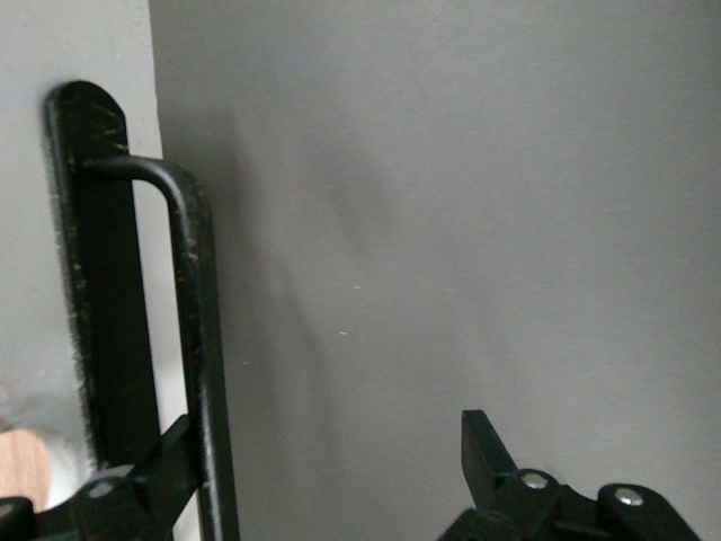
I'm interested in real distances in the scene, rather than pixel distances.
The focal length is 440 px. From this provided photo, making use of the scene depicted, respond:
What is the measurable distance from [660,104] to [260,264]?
0.825 feet

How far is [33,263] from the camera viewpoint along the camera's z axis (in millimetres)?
129

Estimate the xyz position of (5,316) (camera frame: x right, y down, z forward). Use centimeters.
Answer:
(-10.2, 1.2, 12.3)

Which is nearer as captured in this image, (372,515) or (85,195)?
(85,195)

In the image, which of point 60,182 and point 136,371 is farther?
point 136,371

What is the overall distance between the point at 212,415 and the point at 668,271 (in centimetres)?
25.7

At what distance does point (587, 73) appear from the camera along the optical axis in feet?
0.789

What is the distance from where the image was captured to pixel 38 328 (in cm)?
13.0

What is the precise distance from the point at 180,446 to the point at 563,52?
0.872ft

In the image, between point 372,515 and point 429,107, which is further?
point 372,515

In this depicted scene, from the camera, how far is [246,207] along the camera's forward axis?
0.925ft

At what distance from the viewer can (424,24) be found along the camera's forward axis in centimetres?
24.8

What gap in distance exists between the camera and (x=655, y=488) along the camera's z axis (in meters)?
0.273

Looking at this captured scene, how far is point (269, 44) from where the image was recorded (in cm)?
26.3

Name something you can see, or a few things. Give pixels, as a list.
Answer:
- black wire handle [195, 327]

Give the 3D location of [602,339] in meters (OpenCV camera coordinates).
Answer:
(0.144, 0.039, 0.263)

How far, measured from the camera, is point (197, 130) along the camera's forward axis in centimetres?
27.8

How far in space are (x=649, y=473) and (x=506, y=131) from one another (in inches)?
9.09
